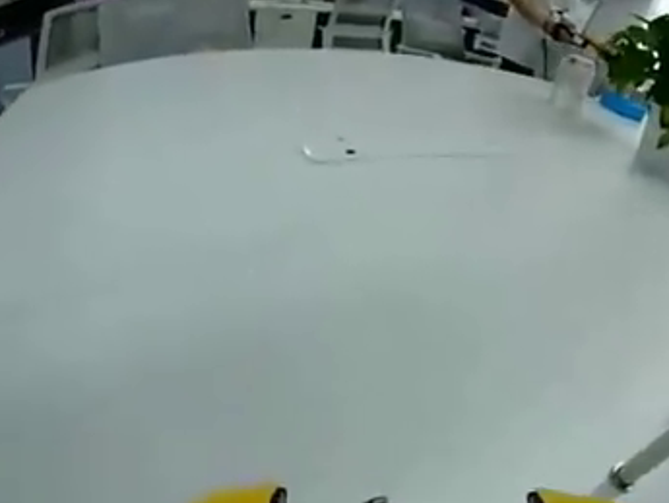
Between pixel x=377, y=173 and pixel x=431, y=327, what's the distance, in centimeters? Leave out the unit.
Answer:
19.3
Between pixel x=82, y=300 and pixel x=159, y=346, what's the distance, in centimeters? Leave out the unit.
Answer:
7.3
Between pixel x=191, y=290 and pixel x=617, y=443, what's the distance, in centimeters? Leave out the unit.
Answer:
26.4
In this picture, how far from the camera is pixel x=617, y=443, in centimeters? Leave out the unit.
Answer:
16.7
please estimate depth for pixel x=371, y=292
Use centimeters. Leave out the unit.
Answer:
25.0
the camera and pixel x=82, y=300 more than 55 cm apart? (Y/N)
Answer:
N
